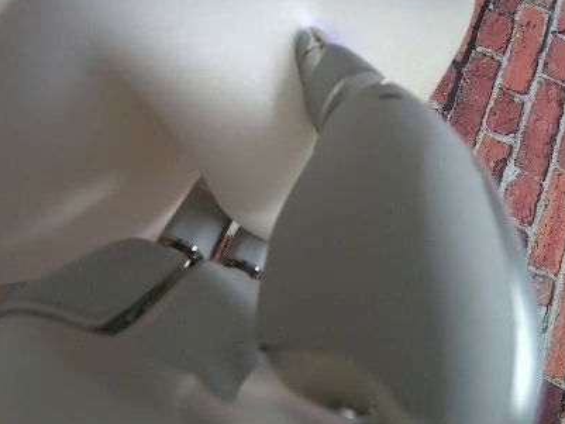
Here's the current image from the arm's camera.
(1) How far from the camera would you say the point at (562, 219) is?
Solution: 50.7 centimetres
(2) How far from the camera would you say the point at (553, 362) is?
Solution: 47.6 centimetres
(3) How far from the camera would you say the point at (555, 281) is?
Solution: 49.2 centimetres
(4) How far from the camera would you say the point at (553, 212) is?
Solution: 50.9 centimetres
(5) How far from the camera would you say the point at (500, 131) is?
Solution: 53.9 centimetres
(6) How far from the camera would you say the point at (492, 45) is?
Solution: 56.9 centimetres
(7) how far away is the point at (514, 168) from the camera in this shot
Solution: 52.5 centimetres
